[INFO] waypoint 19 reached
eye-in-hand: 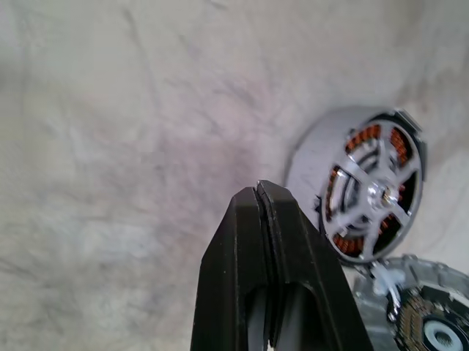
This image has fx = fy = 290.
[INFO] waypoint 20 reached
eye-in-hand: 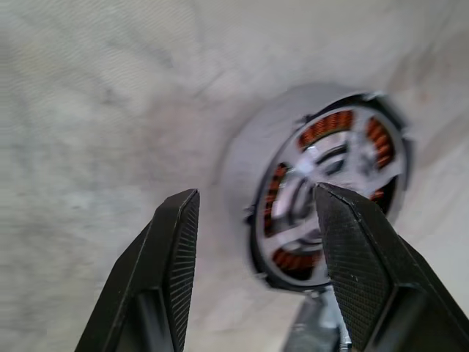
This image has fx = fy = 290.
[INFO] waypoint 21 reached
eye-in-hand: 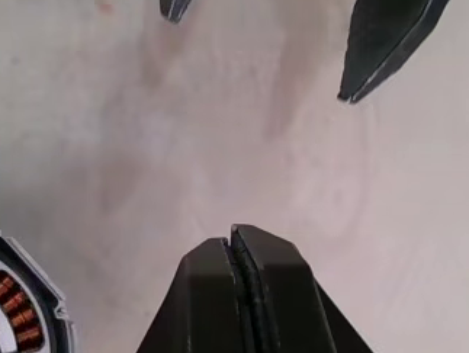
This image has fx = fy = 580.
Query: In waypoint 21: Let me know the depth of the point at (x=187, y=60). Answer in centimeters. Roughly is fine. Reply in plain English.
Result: Looking through the camera, the point at (x=187, y=60) is about 24cm away.
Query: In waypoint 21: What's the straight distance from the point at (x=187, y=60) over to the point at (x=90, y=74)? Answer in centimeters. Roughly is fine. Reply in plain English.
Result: A straight line from the point at (x=187, y=60) to the point at (x=90, y=74) would be 5cm long.
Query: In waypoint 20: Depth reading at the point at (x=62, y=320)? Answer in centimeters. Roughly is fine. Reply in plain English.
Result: The scene depth at the point at (x=62, y=320) is 12cm.
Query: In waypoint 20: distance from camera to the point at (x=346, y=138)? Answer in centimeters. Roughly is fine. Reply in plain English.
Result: From the lens, the point at (x=346, y=138) is about 12cm away.
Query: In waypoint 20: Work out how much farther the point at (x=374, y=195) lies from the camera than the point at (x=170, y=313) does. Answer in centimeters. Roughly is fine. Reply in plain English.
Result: The range offset of the point at (x=374, y=195) beyond the point at (x=170, y=313) is 7cm.
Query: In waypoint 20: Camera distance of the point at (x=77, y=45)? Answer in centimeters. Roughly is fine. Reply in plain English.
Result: The scene depth at the point at (x=77, y=45) is 9cm.
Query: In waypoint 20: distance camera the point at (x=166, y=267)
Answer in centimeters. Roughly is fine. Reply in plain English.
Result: In camera coordinates, the point at (x=166, y=267) has a depth of 6cm.
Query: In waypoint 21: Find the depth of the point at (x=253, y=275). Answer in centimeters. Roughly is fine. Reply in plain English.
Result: From where the picture was taken, the point at (x=253, y=275) is about 8cm away.
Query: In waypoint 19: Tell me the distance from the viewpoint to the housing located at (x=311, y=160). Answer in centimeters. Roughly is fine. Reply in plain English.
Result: The camera sees the housing located at (x=311, y=160) at a depth of 15cm.
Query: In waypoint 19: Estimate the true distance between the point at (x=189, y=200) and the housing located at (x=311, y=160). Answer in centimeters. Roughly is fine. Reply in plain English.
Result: As the crow flies, the point at (x=189, y=200) to the housing located at (x=311, y=160) is 7cm.
